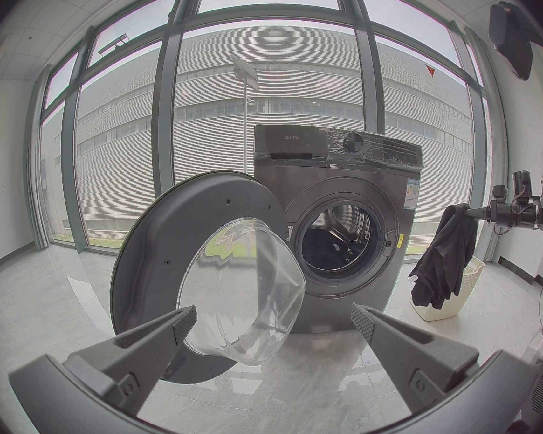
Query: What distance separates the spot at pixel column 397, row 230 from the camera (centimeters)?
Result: Somewhere near 51.9 cm.
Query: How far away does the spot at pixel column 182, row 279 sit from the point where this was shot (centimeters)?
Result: 20.2 cm, roughly.
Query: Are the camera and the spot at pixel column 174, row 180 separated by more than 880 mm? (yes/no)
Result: yes
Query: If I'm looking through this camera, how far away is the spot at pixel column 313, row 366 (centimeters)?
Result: That's 49.7 cm.
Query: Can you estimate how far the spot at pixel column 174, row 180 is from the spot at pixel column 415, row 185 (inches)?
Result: My estimate is 56.5 in.
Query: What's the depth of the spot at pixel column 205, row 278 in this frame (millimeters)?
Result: About 230 mm.
